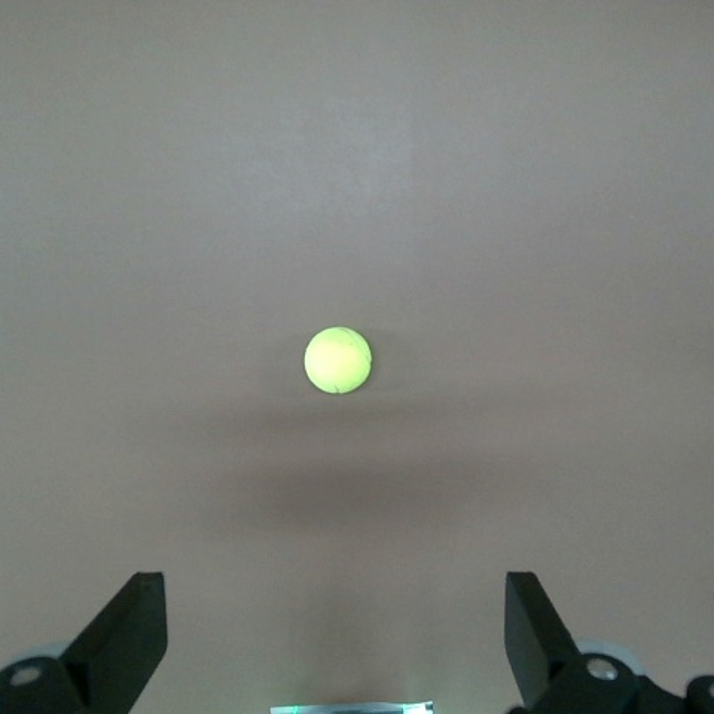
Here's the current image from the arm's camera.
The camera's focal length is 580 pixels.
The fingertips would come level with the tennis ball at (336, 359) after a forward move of 401mm.
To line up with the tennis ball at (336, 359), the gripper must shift left.
